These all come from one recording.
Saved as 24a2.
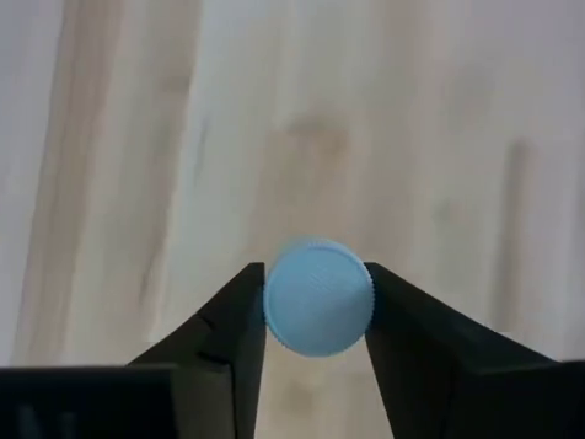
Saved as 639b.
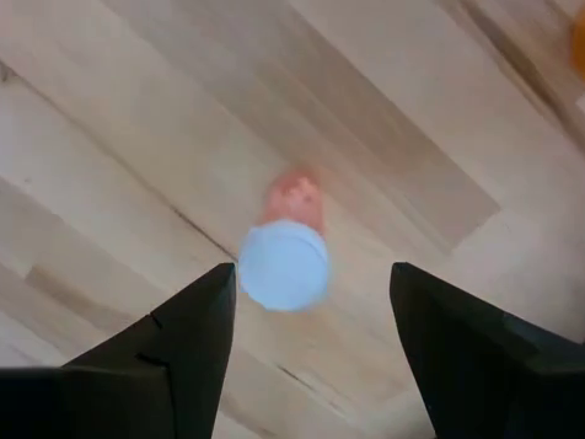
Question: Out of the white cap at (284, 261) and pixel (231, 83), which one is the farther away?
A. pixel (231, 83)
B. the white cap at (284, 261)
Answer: A

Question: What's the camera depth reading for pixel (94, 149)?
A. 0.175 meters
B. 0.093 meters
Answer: A

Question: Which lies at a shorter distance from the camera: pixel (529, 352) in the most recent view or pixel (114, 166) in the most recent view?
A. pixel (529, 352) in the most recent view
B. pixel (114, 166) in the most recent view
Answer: A

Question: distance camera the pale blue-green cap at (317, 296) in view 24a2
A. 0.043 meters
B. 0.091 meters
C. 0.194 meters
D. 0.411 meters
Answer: B

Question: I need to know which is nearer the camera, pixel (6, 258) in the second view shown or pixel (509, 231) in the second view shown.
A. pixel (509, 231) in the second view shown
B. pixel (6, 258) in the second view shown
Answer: A

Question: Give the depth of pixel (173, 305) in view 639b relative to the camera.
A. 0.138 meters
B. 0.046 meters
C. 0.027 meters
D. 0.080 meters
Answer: D

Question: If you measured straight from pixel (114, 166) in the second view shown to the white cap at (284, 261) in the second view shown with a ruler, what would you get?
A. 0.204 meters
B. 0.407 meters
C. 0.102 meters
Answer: C

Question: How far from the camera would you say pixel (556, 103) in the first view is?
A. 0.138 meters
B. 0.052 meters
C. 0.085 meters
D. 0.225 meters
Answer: D

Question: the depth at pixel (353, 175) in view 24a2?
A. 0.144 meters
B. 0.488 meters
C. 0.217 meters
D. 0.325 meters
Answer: C

